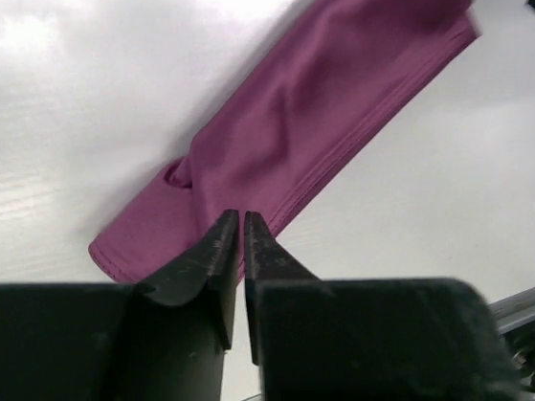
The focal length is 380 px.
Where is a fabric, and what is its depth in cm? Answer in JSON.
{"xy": [389, 25], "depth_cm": 21.0}
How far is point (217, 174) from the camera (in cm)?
20.2
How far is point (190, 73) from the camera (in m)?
0.20
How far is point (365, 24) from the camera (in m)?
0.20
